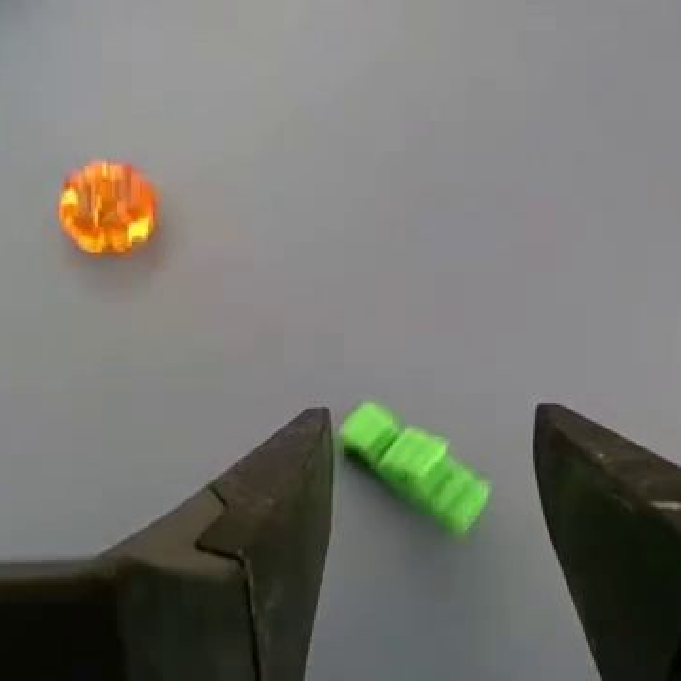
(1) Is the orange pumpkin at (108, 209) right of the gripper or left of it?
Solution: Left.
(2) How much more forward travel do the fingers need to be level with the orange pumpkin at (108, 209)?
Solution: 2.3 in.
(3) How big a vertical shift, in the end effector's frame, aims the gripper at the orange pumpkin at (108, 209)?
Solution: Up: 1.2 in.
